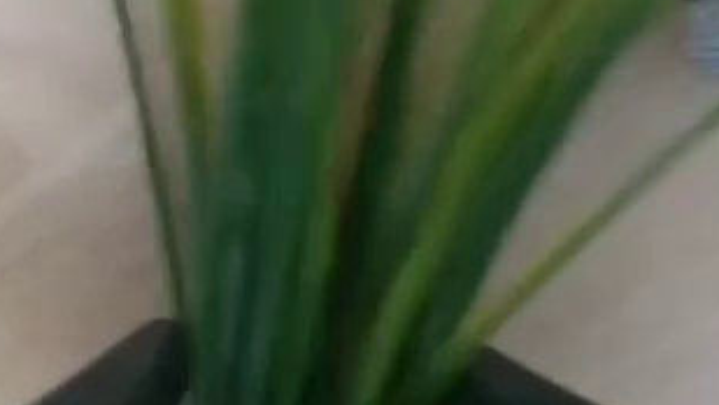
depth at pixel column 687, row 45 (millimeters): 96
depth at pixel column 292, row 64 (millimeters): 86
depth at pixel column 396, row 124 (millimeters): 90
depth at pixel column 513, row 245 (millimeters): 97
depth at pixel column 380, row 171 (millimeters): 90
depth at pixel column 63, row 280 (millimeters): 91
